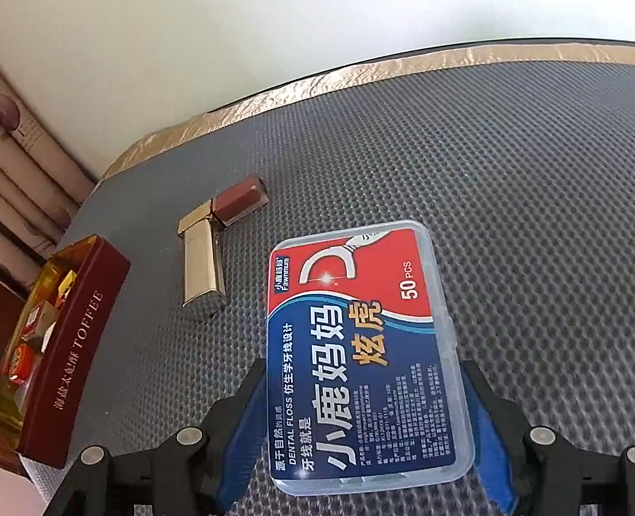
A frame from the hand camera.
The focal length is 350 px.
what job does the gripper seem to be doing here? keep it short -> picking up or placing a dental floss case
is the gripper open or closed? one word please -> open
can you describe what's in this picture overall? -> a flat plastic case with a red and blue label sits near two black gripper fingers on a dark textured surface. a gold and dark red object lies behind it, and a dark red box marked toffee with small wrapped items inside is on the left. there's a pale wall at the back and some brownish fabric at the left edge.
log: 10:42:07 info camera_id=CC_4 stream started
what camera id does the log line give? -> CC_4
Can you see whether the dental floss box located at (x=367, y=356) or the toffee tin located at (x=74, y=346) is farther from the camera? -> The toffee tin.
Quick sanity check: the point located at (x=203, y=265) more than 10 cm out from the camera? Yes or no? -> Yes.
